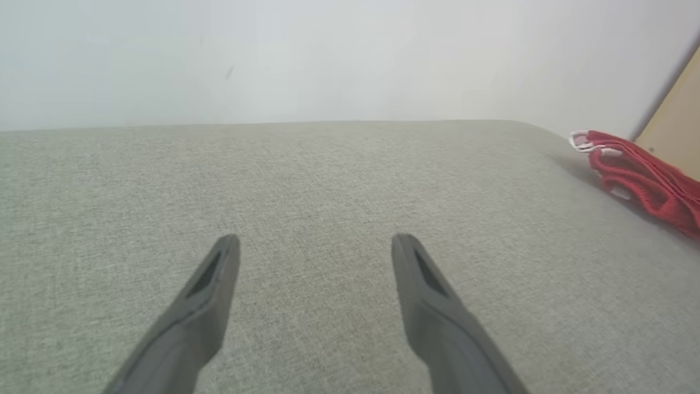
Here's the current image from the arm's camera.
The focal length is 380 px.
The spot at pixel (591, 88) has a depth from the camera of 92.9 cm.
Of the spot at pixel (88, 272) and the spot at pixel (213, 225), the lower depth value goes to the spot at pixel (88, 272).
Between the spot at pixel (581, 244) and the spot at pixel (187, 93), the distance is 44.0 cm.
